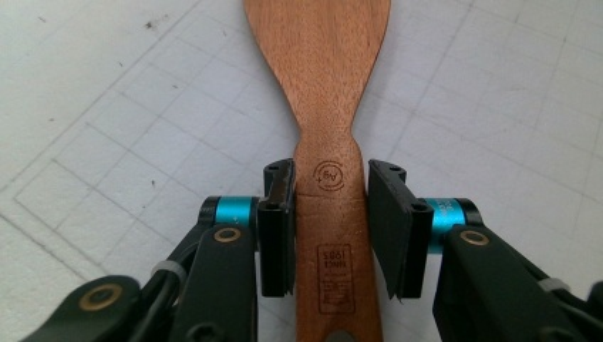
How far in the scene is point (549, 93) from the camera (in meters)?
0.141

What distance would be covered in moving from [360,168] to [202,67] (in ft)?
0.310

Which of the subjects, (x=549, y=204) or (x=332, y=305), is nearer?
(x=332, y=305)

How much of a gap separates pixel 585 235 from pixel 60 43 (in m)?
0.247

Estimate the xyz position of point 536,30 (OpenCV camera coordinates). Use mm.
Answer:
(120, -71, 156)

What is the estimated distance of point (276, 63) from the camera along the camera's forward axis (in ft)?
0.417

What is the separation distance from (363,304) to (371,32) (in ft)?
0.341

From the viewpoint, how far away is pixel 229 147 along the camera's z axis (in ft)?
0.426

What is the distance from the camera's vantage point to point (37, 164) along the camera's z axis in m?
0.127

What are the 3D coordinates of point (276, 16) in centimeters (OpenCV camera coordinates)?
(-1.2, -7.1, 14.2)

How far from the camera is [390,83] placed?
0.469 feet

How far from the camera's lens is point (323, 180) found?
9.8cm

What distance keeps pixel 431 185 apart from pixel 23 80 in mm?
190

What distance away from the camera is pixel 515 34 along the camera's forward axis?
15.5cm

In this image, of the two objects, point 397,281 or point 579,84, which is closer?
point 397,281

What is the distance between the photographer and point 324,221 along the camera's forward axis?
92 mm

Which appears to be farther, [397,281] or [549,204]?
[549,204]
